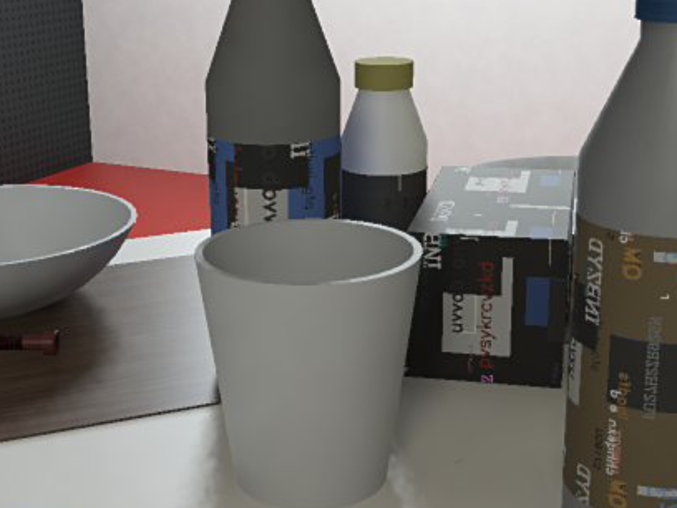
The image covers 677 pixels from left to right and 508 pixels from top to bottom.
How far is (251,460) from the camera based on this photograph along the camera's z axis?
448 mm

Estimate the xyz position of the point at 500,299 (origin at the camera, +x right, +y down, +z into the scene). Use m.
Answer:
(0.072, 0.020, 0.543)

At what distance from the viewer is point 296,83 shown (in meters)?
0.51

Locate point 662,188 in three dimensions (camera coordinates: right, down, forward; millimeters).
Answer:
(100, -20, 377)

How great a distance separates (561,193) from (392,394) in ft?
0.66

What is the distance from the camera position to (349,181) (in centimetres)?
61.6

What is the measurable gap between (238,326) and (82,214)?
328 mm

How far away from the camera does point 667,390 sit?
0.40 metres

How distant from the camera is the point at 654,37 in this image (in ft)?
1.26

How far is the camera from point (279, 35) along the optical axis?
505 mm

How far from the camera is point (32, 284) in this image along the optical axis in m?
0.61

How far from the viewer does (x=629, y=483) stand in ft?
1.34

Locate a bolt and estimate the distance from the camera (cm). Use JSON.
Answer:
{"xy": [30, 342], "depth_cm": 58.7}
